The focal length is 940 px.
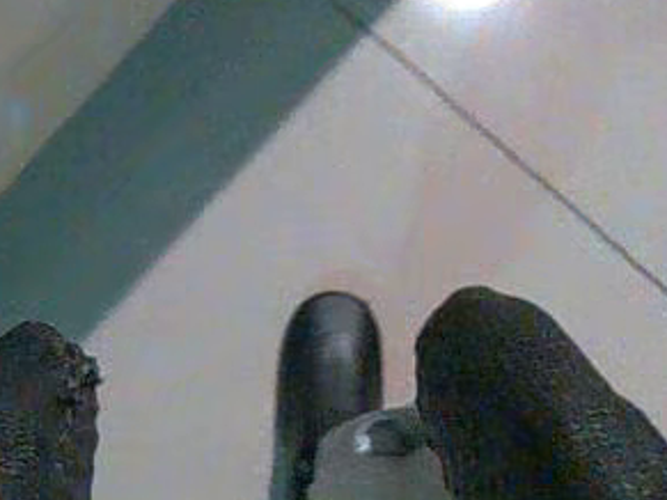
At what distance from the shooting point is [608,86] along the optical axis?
0.677 metres

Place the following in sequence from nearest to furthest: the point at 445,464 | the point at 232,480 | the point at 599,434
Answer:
1. the point at 599,434
2. the point at 445,464
3. the point at 232,480

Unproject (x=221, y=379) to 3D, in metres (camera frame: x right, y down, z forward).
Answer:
(-0.079, 0.091, 0.639)

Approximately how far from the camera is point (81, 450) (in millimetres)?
83

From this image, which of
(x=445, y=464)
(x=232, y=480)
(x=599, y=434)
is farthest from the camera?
(x=232, y=480)

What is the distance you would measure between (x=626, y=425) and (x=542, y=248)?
23.67 inches

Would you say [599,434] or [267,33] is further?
[267,33]

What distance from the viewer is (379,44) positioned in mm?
666

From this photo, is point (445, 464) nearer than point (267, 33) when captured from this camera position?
Yes

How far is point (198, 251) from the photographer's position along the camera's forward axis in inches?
25.42

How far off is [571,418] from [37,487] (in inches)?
1.68

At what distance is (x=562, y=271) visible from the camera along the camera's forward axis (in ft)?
2.188

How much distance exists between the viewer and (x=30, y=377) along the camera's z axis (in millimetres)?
83

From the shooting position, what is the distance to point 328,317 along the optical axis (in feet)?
2.094

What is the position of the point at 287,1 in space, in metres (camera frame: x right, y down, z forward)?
(-0.034, -0.173, 0.662)

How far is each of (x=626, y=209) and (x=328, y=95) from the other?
21.8 cm

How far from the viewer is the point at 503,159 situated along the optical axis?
0.669 metres

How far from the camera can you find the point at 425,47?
66.8 cm

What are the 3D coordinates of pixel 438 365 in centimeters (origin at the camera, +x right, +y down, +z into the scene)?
(1.1, 1.2, 9.8)

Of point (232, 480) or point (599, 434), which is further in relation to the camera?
point (232, 480)

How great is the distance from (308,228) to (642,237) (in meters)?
0.227

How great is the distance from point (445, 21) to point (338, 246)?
17.2 cm

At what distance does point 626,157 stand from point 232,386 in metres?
0.312
